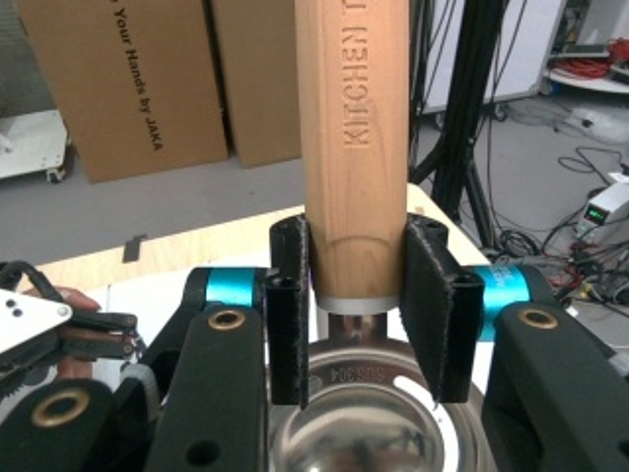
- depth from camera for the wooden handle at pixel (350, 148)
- 94 mm
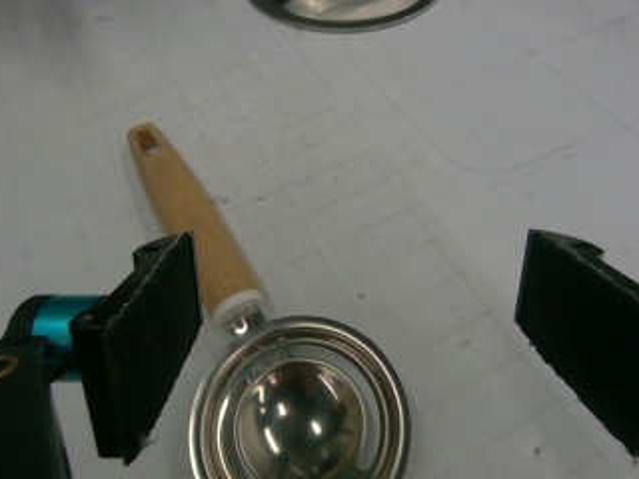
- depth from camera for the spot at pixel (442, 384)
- 162 mm
